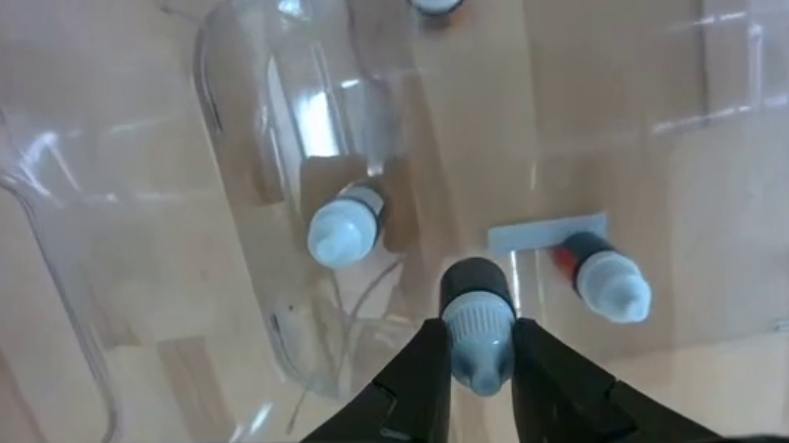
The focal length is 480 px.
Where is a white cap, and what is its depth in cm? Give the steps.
Position in the image: (614, 289)
Edges: (580, 268), (649, 305)
Span in the image = sqrt((649 - 580)^2 + (305 - 268)^2) = 78 px
Actual span ≈ 2.3 cm
Depth = focal length * actual span / span in the image = 480 * 2.3 / 78 = 14.2 cm
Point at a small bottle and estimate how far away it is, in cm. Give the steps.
Position in the image: (347, 220)
Edges: (326, 205), (371, 250)
Span in the image = sqrt((371 - 326)^2 + (250 - 205)^2) = 64 px
Actual span ≈ 1.7 cm
Depth = focal length * actual span / span in the image = 480 * 1.7 / 64 = 12.8 cm
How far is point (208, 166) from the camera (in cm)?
16.2
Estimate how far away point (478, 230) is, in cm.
17.0
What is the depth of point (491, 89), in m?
0.156
